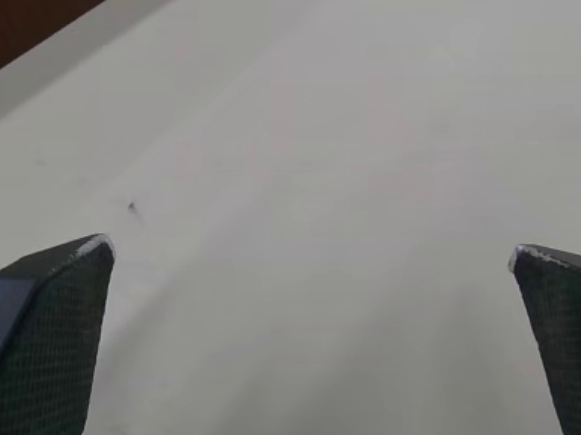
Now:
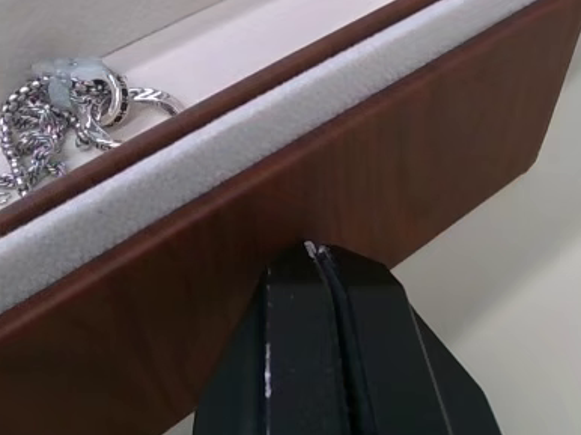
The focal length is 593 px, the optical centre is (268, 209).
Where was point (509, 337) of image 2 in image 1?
[205, 10]
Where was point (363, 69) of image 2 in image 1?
out of view
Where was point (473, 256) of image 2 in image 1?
out of view
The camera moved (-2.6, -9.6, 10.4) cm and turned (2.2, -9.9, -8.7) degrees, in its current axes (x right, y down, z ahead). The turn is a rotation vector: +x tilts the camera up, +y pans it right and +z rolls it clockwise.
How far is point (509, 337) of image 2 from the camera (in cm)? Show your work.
In image 1: (205, 10)
Lens distortion: small
Without the rotation = (205, 10) rotated by (-2.2, 9.9, 8.7) degrees = (336, 35)
Disparity in y = 35 − 337 = -302 px
Pixels from centre = 35 − 209 = -174 px
Depth = (focal length × move down − pixels from centre × move ahead) / disparity = (593 × (-9.6) − (-174) × 10.4) / (-302) = (-5692.8 − (-1809.6)) / (-302) = -3883.2 / (-302) = 12.9 cm
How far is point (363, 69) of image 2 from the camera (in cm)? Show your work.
In image 1: out of view, so can't triangulate
Depth by eye ≈ 9.1 cm
